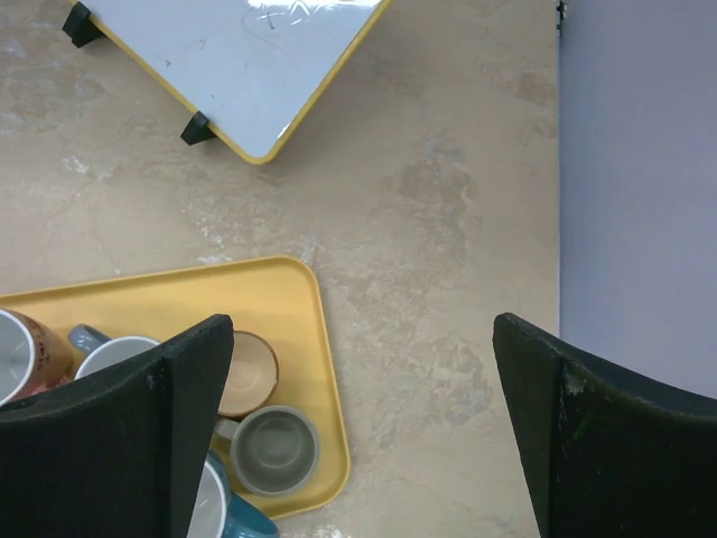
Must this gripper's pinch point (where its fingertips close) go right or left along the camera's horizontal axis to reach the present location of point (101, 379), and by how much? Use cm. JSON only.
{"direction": "left", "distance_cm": 5.4}

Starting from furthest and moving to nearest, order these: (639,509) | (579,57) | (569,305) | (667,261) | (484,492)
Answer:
(579,57) > (569,305) > (484,492) > (667,261) > (639,509)

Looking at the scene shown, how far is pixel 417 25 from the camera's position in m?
0.51

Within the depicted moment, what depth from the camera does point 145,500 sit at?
90 millimetres

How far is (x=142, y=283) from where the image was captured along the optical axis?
0.39 m

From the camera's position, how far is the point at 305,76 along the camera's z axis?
38.2 cm

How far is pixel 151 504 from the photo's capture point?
0.307 feet

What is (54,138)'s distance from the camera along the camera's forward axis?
0.40 meters

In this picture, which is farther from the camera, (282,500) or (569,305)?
(569,305)

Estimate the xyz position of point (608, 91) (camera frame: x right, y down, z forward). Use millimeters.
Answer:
(265, -200, 474)

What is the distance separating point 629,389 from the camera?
8.2 centimetres

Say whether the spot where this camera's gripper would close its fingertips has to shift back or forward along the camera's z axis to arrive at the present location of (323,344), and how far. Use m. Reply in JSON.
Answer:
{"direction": "forward", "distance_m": 0.257}

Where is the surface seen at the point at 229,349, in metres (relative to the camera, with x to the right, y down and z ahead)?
(-0.045, 0.025, 0.145)

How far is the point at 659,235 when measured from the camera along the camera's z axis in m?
0.38

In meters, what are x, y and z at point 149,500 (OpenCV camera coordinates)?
(-0.046, 0.048, 0.092)

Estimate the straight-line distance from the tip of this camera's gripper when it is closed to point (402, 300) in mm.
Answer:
287

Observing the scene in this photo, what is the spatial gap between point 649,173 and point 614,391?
405mm

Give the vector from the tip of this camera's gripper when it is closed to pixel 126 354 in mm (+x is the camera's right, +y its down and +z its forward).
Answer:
(-167, 40, 157)

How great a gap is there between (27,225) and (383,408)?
0.36m

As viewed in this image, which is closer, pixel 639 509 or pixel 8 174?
pixel 639 509

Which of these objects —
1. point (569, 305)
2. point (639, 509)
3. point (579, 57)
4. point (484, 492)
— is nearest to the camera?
point (639, 509)

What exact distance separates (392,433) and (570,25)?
0.55 m

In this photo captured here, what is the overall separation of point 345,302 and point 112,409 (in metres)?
0.34

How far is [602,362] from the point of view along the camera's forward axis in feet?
0.33

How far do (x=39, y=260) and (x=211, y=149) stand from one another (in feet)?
0.59

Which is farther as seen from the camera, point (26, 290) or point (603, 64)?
point (603, 64)

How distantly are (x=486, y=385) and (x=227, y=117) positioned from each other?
13.95 inches
